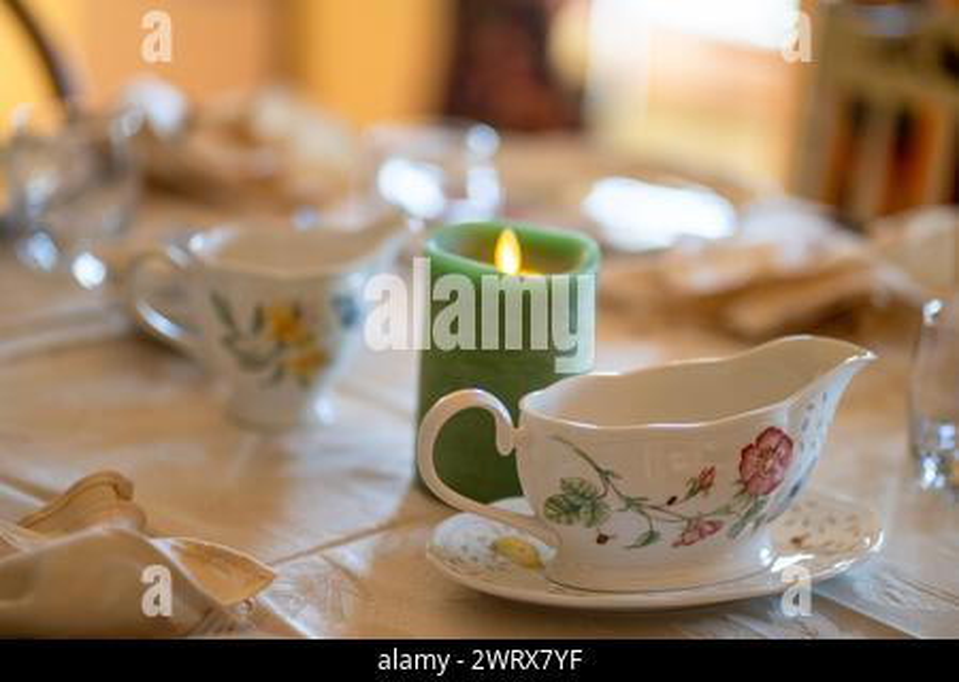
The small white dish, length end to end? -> About 0.22 m
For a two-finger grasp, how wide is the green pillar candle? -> About 0.09 m
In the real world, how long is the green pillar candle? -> About 0.14 m
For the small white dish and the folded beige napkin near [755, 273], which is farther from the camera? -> The folded beige napkin
